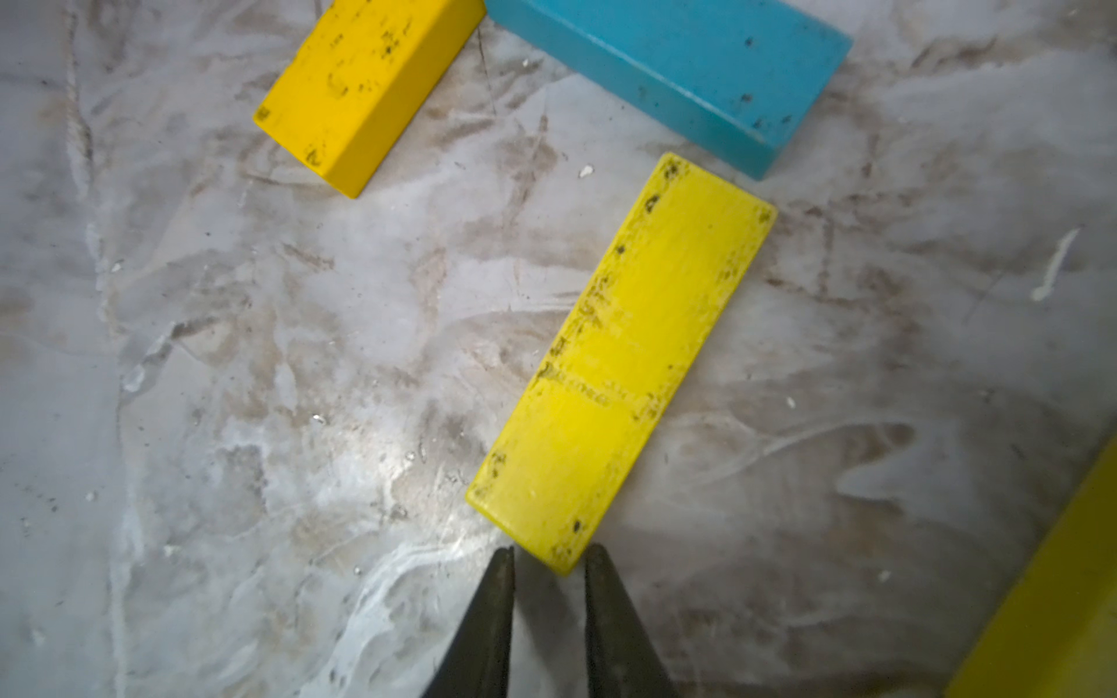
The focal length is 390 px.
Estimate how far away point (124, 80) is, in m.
0.135
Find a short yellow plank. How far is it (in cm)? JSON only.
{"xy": [637, 326], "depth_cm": 8.8}
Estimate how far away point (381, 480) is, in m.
0.108
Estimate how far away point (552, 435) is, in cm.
8.9
